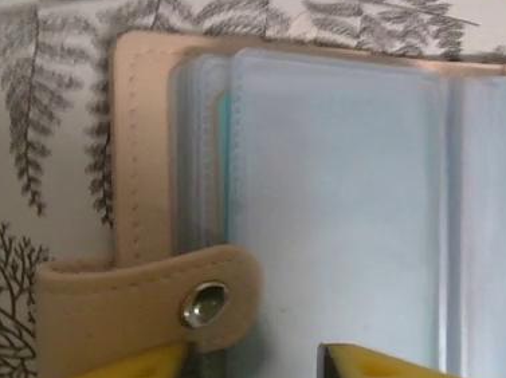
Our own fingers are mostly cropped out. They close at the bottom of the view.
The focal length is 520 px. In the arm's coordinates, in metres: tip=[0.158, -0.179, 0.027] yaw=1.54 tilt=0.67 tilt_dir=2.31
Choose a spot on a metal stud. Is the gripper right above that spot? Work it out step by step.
Metal stud: at (207, 306)
Spot straight below the gripper: (231, 349)
Error right in the picture ≈ -0.009 m
Error up in the picture ≈ 0.012 m
Picture right, in the arm's axes = (cos(yaw), sin(yaw)) = (cos(1.54), sin(1.54)) = (0.031, 1.000)
Picture up, in the arm's axes = (-sin(yaw), cos(yaw)) = (-1.000, 0.031)
Move = error right × picture right + error up × picture up = -0.009 × (0.031, 1.000) + 0.012 × (-1.000, 0.031) = (-0.012, -0.009) m
Target = tip + move = (0.158, -0.179) + (-0.012, -0.009) = (0.146, -0.188) m
Length of the move = √((-0.012)² + (-0.009)²) = 0.015 m
Lined up (within 0.02 m)? 0.015 < 0.02, so yes
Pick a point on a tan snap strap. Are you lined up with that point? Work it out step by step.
Tan snap strap: at (144, 303)
Spot straight below the gripper: (231, 349)
Error right in the picture ≈ -0.020 m
Error up in the picture ≈ 0.013 m
Picture right, in the arm's axes = (cos(yaw), sin(yaw)) = (cos(1.54), sin(1.54)) = (0.031, 1.000)
Picture up, in the arm's axes = (-sin(yaw), cos(yaw)) = (-1.000, 0.031)
Move = error right × picture right + error up × picture up = -0.020 × (0.031, 1.000) + 0.013 × (-1.000, 0.031) = (-0.014, -0.020) m
Target = tip + move = (0.158, -0.179) + (-0.014, -0.020) = (0.144, -0.199) m
Length of the move = √((-0.014)² + (-0.020)²) = 0.024 m
Lined up (within 0.02 m)? 0.024 ≥ 0.02, so no
